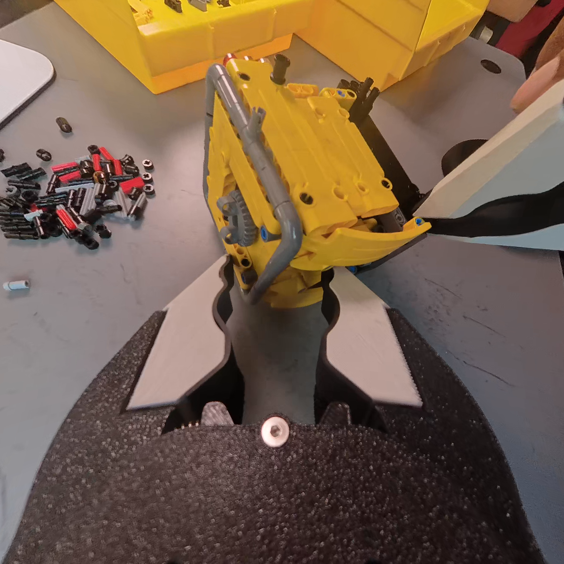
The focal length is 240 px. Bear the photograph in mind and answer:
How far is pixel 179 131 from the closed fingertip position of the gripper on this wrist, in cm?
16.3

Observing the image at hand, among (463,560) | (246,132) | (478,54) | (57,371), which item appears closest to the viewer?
(463,560)

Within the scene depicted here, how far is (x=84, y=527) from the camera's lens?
0.04m

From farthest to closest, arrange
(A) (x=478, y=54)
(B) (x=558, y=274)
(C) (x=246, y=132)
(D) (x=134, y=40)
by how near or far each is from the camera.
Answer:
(A) (x=478, y=54) → (B) (x=558, y=274) → (D) (x=134, y=40) → (C) (x=246, y=132)

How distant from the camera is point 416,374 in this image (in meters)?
0.07

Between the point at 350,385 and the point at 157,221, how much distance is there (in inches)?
6.83

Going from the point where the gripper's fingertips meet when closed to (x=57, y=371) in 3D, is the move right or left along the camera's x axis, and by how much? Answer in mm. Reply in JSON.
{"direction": "left", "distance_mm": 124}

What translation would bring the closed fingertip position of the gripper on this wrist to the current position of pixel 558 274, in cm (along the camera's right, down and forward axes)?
(26.9, 0.7, 7.8)

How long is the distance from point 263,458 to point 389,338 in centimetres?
5.4

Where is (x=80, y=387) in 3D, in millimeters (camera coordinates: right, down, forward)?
(-111, 58, 130)

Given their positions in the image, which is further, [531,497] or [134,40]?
[134,40]

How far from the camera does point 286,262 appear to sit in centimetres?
9.4

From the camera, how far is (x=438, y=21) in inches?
13.36

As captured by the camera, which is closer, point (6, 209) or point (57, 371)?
point (57, 371)

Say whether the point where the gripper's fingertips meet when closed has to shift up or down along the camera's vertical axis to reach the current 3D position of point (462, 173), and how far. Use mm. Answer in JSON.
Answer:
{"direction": "up", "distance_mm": 27}

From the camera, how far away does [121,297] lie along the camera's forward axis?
15.2 cm

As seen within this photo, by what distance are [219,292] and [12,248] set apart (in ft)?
0.51

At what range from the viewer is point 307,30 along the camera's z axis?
29.4 centimetres

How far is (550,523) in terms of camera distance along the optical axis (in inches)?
5.76

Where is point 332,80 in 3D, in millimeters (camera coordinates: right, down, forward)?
(62, -243, 286)

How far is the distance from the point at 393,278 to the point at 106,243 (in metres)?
0.22

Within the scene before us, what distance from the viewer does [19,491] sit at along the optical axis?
0.11 m

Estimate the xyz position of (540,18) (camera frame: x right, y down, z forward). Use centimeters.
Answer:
(72.9, -74.2, 66.6)

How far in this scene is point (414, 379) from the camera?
0.07 meters

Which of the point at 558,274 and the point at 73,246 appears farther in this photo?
the point at 558,274

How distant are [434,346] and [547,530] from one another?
0.12 metres

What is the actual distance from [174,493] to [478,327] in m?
0.23
